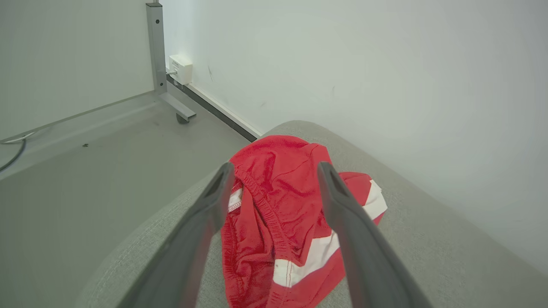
Input: Does the camera see the spot at (173,31) from a shorter distance than the spot at (333,95)? True or false?
Output: False
Input: Give the depth of the spot at (362,121) relative to the camera. [mm]
Output: 555 mm
Input: I want to know how far the spot at (294,51) is from the spot at (362,121). [mm]
Output: 263 mm
Input: From the camera's point of view, is the spot at (430,153) more than 1000 mm away? True or false?
Output: False
Input: How far from the camera would you say the spot at (272,27) is, in mm?
Output: 550 mm
